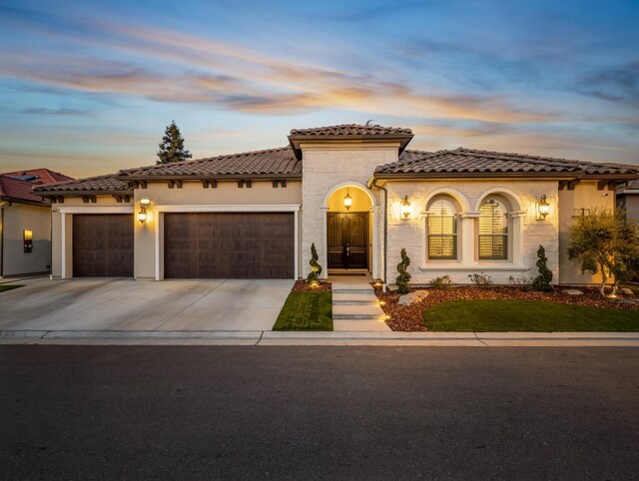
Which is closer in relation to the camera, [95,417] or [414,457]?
[414,457]

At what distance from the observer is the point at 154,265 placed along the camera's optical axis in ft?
46.8

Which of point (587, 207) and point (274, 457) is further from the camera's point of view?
point (587, 207)

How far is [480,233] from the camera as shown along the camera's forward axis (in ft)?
40.7

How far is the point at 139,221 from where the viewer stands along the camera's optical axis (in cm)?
1425

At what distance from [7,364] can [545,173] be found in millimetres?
13615

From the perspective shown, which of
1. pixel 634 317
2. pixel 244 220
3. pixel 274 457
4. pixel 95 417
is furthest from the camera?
pixel 244 220

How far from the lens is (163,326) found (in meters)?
8.11

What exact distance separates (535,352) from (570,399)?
2092mm

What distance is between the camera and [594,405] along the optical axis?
448 cm

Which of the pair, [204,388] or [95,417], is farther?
[204,388]

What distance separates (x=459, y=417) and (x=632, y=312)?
7.70 m

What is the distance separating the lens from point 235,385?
5.08 m

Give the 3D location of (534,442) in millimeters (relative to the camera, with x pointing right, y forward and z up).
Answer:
(2083, 3660, -1958)

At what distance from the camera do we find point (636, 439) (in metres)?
3.71

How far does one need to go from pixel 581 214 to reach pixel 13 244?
74.5ft

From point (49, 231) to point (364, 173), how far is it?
1636 centimetres

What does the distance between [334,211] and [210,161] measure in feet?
18.4

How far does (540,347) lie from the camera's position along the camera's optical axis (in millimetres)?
6934

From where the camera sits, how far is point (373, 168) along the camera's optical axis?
44.6 feet

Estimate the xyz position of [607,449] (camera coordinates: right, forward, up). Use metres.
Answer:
(2.68, 3.52, -1.95)

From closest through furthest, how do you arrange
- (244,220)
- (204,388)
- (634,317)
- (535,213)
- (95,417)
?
(95,417) → (204,388) → (634,317) → (535,213) → (244,220)

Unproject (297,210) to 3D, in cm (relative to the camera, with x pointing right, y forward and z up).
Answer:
(-84, 1413, 114)
